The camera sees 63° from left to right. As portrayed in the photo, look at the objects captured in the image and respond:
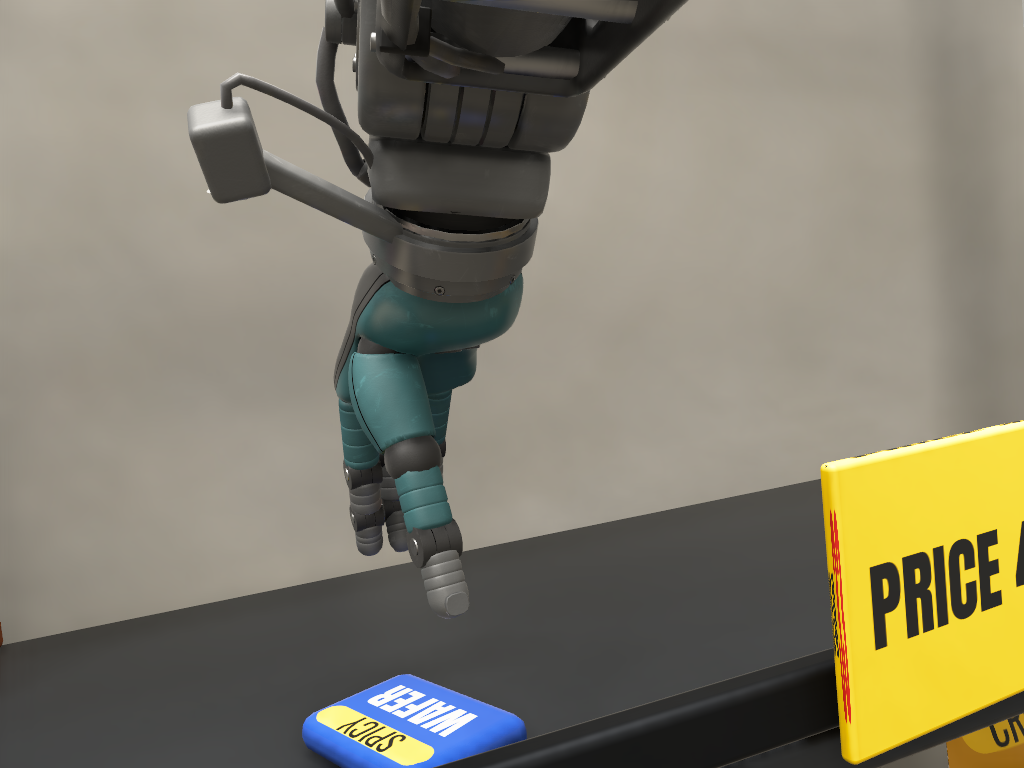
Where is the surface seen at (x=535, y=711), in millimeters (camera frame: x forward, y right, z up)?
(406, 11, -159)

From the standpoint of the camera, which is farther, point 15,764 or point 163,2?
point 163,2

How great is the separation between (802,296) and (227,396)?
0.612m

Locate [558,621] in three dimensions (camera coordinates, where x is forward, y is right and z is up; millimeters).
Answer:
(524, 29, -149)

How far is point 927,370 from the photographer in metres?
0.999

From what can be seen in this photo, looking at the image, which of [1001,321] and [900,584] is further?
[1001,321]

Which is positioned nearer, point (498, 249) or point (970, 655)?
point (498, 249)

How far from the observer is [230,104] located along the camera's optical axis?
0.793 feet

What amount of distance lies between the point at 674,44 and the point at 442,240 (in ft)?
2.191

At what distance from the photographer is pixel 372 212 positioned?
283mm

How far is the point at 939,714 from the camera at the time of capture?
347 mm

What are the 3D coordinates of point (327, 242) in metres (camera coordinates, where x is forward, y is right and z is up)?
(0.731, -0.161, 0.124)

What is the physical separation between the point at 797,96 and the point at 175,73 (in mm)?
634

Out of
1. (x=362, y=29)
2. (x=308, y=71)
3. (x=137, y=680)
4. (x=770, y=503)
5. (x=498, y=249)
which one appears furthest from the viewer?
(x=770, y=503)

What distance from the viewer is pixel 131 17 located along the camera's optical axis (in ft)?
2.194

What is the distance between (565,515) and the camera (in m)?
0.825

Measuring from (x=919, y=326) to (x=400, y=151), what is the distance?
882mm

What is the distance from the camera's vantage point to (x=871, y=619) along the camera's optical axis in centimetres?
32.8

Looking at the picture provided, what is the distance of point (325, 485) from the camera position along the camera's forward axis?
0.736 metres

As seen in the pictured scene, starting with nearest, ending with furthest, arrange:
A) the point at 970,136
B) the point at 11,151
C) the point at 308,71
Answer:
1. the point at 11,151
2. the point at 308,71
3. the point at 970,136

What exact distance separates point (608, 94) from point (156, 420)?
1.706 ft

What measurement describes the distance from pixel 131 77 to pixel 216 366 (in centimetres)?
23.9

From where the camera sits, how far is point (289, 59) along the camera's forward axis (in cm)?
71.5
